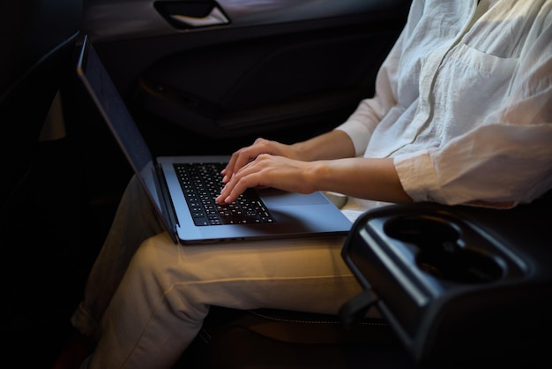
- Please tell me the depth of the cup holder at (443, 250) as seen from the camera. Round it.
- 1.2 m
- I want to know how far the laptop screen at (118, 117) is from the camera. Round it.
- 1.3 m
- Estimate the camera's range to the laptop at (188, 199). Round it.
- 1.5 m
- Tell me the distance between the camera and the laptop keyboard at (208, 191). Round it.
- 1.5 m
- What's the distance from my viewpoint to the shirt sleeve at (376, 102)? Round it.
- 1.7 m
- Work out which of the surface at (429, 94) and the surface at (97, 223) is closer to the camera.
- the surface at (429, 94)
